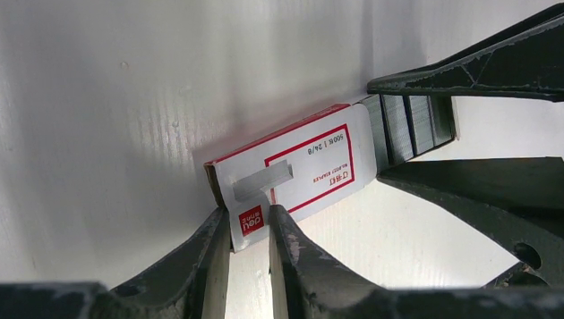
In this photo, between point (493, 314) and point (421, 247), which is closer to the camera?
point (493, 314)

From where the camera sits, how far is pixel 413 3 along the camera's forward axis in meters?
0.183

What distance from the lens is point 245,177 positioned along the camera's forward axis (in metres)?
0.140

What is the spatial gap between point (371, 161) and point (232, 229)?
0.233 ft

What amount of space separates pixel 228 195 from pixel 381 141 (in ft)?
0.255

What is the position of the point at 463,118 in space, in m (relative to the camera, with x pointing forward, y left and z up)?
(0.230, -0.103, 0.023)

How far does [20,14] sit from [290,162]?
0.317 ft

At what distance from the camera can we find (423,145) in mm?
194

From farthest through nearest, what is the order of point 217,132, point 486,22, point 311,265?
point 486,22, point 217,132, point 311,265

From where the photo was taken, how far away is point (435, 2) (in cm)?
19.2

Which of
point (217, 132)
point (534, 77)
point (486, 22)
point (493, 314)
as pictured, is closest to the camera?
point (493, 314)

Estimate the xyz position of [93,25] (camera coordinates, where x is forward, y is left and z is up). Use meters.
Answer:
(0.107, 0.054, 0.038)

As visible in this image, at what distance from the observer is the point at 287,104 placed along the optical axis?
0.154 metres

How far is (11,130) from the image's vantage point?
0.329 feet

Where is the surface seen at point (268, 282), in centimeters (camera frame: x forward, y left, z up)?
(17.0, 0.6, -5.4)

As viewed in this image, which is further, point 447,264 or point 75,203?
point 447,264

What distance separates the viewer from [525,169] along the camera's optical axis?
15.4cm

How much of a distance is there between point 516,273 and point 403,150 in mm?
220

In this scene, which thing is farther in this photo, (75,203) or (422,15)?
(422,15)

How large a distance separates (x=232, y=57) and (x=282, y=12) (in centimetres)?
2.7

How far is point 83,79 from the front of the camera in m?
0.108

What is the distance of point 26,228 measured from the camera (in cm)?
10.8

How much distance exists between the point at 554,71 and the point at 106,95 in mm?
122
